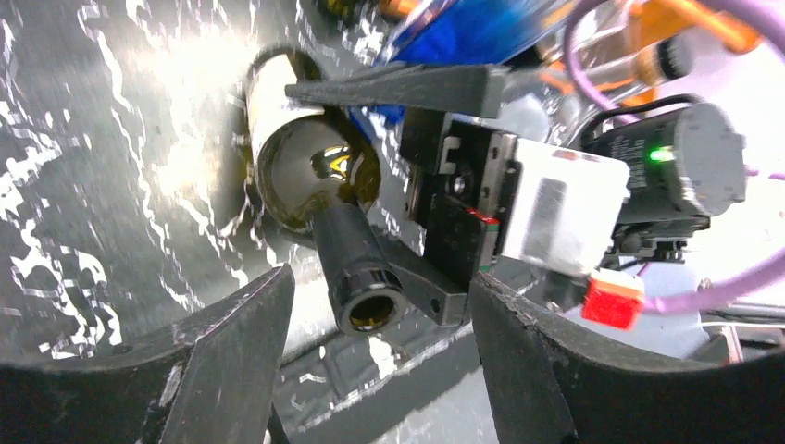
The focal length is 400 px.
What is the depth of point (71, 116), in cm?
31.3
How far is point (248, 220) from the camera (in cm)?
37.2
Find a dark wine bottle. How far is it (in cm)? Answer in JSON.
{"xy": [317, 176], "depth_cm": 21.5}
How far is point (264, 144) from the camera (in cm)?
21.8
